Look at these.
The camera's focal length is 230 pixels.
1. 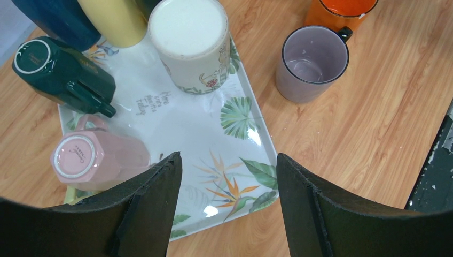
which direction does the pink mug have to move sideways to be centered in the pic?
right
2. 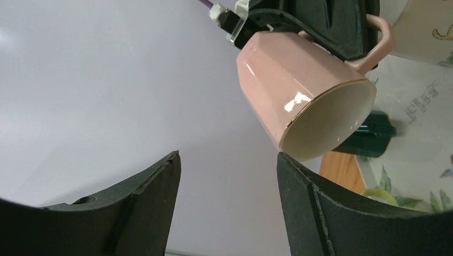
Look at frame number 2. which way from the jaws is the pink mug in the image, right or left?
right
